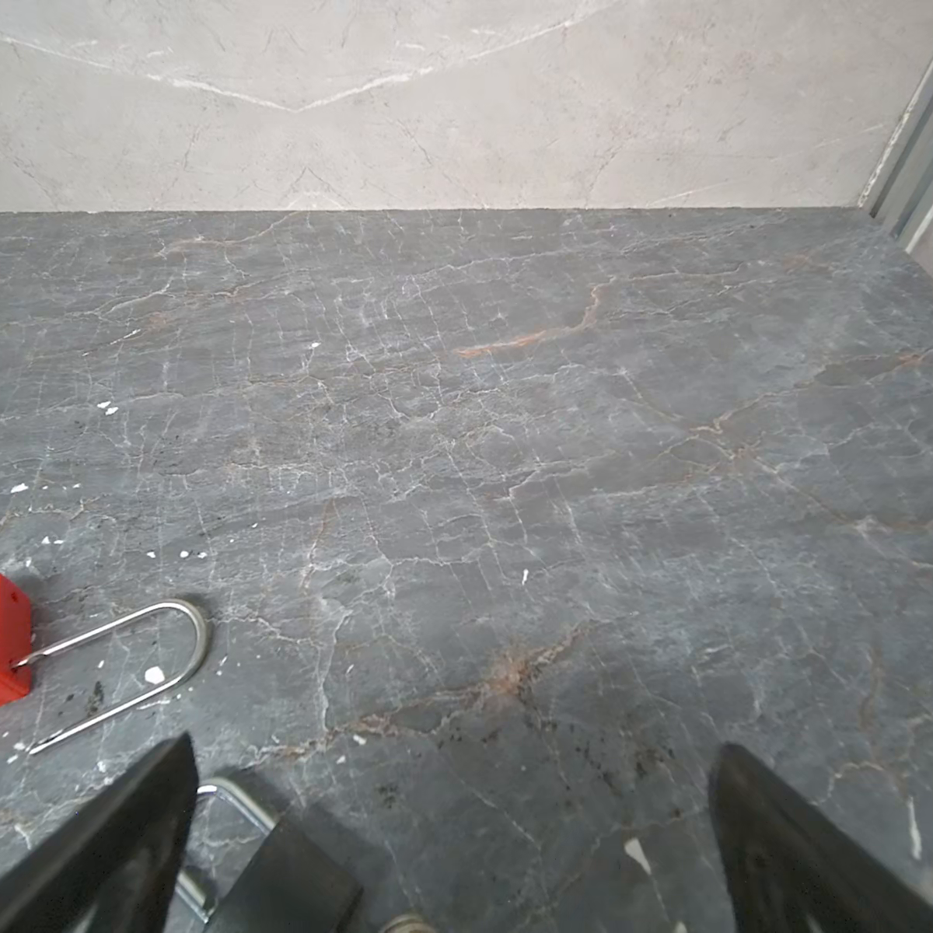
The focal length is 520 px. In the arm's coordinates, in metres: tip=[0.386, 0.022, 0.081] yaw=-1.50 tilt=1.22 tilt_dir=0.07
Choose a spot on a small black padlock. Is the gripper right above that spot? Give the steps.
Small black padlock: pixel (295, 892)
Spot straight below the gripper: (451, 849)
Gap right in the image ≈ -0.040 m
Gap up in the image ≈ -0.010 m
Image right, in the arm's axes = (cos(yaw), sin(yaw)) = (cos(-1.50), sin(-1.50)) = (0.071, -0.997)
Image up, in the arm's axes = (-sin(yaw), cos(yaw)) = (0.997, 0.071)
Move = gap right × image right + gap up × image up = -0.040 × (0.071, -0.997) + (-0.010) × (0.997, 0.071) = (-0.013, 0.039) m
New position = tip + move = (0.386, 0.022) + (-0.013, 0.039) = (0.373, 0.061) m
Length of the move = √((-0.013)² + 0.039²) = 0.041 m
Lined up (within 0.02 m)? 0.041 ≥ 0.02, so no
